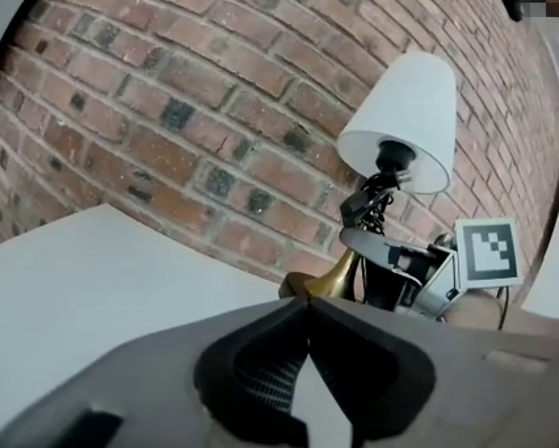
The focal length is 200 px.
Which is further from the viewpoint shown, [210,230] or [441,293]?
[210,230]

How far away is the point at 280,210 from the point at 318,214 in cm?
6.4

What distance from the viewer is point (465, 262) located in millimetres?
128

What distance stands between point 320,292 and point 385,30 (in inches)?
18.09

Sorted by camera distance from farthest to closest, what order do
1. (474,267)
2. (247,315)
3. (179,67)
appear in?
(179,67) > (474,267) > (247,315)

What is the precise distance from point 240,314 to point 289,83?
301 millimetres

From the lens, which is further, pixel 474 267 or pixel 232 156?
pixel 232 156

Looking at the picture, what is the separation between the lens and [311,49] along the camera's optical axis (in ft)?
0.78

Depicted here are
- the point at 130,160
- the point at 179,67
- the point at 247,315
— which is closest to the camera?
the point at 247,315

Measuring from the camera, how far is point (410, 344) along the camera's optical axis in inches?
2.24

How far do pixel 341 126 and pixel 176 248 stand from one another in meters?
0.32

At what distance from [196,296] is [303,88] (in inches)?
12.64

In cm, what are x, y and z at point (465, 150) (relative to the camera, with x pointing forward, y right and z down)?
(32.9, 44.0, -16.7)

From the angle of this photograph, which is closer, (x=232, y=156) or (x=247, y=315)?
(x=247, y=315)

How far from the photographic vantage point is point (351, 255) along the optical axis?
22.5cm

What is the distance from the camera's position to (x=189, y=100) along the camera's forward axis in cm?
24.4

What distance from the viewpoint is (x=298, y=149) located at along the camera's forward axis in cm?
28.6

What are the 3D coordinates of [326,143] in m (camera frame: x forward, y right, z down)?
(0.288, 0.072, -0.126)

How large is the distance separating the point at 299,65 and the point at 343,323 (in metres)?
0.33

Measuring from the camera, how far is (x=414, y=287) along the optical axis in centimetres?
17.3

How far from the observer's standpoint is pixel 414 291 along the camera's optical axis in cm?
17.5

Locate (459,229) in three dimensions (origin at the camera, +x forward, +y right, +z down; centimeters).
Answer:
(13.7, 16.1, 0.9)

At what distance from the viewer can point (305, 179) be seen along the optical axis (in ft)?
0.99
